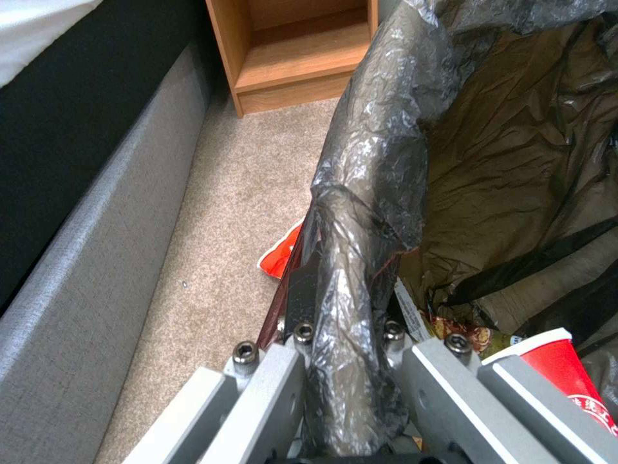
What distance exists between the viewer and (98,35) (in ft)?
1.598

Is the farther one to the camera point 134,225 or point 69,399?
point 134,225

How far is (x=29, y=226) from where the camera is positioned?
16.14 inches

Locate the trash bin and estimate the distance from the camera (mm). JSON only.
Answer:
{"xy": [386, 180], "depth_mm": 126}

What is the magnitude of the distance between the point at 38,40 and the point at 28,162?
124mm

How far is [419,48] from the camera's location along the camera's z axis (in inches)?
5.57

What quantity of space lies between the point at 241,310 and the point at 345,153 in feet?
1.532

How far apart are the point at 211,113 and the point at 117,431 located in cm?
65.4

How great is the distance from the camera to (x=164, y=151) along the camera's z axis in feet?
2.116

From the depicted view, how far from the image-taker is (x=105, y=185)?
48.0 centimetres

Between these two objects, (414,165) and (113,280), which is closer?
(414,165)

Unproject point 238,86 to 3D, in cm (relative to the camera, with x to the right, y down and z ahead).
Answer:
(-19.2, -30.9, 86.8)

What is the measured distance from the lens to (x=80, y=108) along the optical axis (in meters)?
0.462

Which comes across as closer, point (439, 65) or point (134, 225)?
point (439, 65)

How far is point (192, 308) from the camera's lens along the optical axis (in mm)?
576

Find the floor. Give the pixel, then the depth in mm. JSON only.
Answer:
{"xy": [219, 213], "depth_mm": 694}

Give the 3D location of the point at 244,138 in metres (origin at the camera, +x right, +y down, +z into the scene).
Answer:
(-0.165, -0.189, 0.823)

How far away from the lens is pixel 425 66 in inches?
5.56

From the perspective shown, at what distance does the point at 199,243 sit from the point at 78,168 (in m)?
0.243
